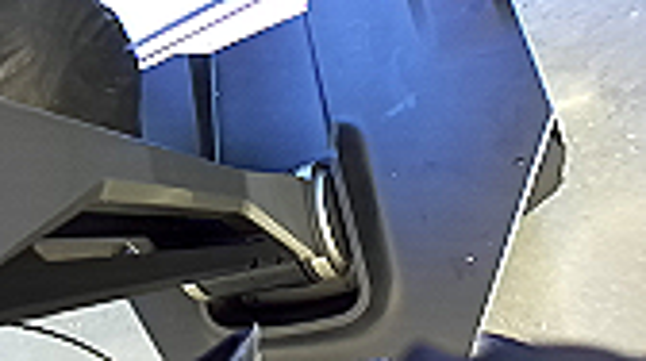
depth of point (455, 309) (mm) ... 349
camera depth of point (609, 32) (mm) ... 556
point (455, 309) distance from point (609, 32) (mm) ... 532
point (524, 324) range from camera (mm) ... 598
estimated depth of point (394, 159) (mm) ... 390
